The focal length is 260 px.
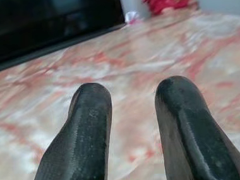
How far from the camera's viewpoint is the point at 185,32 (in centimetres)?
66.6

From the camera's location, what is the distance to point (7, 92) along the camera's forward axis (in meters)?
0.60

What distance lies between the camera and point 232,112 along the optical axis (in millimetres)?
342

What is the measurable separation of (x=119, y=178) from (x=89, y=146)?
0.24 m

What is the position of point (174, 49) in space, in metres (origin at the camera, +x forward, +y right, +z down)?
(0.579, 0.125, -0.093)

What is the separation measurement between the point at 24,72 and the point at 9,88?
0.10 m

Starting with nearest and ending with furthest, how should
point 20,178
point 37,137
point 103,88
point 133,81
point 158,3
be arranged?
1. point 103,88
2. point 20,178
3. point 37,137
4. point 133,81
5. point 158,3

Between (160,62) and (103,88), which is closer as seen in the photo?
(103,88)

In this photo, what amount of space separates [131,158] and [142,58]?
31.2 cm

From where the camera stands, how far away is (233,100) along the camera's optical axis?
36.6 centimetres

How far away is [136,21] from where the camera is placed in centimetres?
126.8

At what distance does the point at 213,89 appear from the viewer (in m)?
0.40

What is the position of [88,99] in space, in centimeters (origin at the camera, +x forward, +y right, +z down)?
(9.0, -1.1, 0.3)

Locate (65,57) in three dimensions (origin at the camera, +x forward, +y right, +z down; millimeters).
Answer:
(743, -162, -97)

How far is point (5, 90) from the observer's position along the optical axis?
2.051ft

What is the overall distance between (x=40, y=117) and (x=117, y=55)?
10.37 inches

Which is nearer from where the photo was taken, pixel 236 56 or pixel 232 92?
pixel 232 92

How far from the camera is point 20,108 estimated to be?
1.677 feet

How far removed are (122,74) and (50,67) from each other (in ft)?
0.83

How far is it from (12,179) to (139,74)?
29.5cm

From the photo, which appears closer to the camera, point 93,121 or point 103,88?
point 93,121

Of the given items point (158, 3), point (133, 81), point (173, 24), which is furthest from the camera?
point (158, 3)

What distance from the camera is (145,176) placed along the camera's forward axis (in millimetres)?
284
